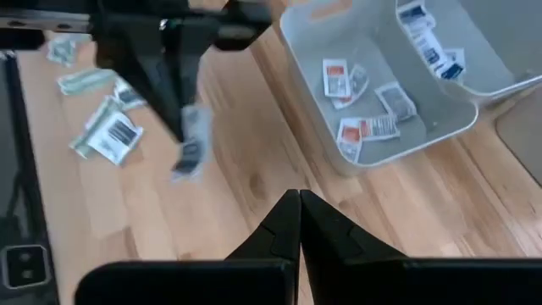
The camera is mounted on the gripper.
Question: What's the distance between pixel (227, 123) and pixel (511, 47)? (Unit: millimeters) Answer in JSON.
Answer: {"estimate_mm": 365}

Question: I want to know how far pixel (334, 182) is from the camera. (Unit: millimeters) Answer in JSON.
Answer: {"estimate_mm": 321}

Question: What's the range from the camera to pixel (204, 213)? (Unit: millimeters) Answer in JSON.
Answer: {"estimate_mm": 319}

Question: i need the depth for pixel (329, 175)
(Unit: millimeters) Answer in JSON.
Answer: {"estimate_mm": 324}

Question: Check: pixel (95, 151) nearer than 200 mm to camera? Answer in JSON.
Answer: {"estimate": false}

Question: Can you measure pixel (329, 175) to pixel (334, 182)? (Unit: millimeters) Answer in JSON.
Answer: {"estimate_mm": 10}

